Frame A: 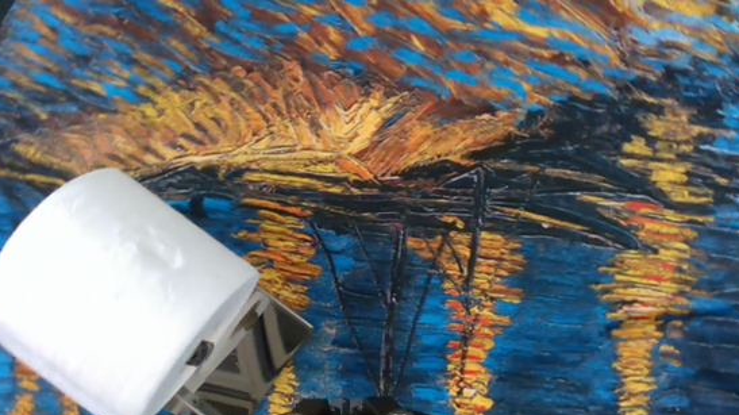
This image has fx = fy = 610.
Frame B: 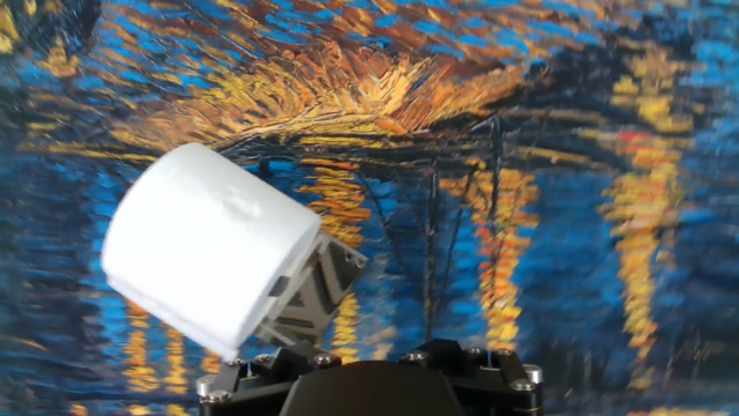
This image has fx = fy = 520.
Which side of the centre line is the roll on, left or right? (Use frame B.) Left
